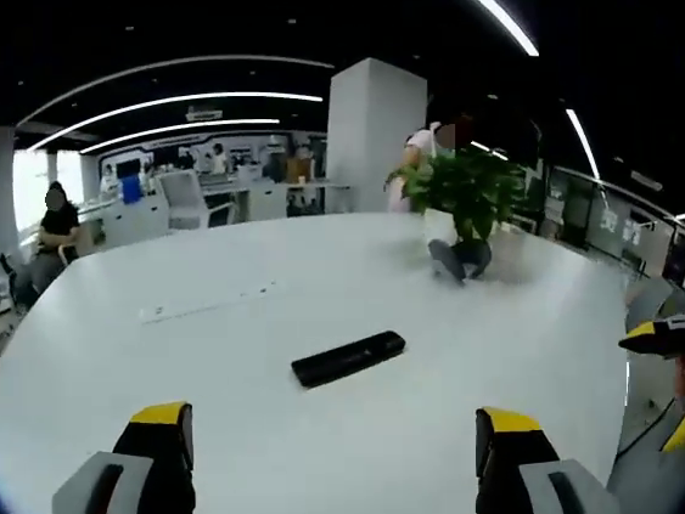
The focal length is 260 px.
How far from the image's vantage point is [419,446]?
187mm

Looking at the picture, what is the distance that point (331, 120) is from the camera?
130.34 inches

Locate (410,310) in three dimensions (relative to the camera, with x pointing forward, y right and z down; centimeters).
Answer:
(42.0, 11.6, 9.0)

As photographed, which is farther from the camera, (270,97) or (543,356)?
(270,97)

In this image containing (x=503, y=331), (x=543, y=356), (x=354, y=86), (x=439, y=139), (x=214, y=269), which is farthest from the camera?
(x=354, y=86)

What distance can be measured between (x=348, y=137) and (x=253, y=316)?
311.1cm

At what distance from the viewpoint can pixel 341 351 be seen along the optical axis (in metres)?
0.30

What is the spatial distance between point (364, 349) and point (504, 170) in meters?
0.58

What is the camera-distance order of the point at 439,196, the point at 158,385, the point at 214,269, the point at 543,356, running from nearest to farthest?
1. the point at 158,385
2. the point at 543,356
3. the point at 214,269
4. the point at 439,196

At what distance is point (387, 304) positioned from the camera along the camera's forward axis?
17.18 inches

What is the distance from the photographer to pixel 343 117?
3044mm

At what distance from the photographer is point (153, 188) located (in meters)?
2.81

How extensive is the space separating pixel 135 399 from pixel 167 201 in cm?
194.2

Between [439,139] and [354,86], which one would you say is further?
[354,86]

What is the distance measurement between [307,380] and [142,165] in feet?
17.19

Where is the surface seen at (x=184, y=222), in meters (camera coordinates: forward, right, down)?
(1.698, -1.208, -0.287)

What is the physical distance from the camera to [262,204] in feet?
8.17

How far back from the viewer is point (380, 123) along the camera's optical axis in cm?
276.4

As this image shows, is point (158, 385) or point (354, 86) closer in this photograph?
point (158, 385)

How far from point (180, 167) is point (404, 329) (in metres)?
5.02

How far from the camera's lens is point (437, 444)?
0.616ft

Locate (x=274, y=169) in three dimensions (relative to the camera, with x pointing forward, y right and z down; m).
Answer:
(2.953, -0.824, -1.085)

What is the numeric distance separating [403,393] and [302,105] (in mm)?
5477
